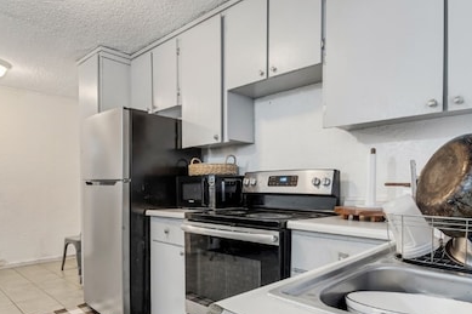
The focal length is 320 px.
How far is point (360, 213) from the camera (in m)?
1.506
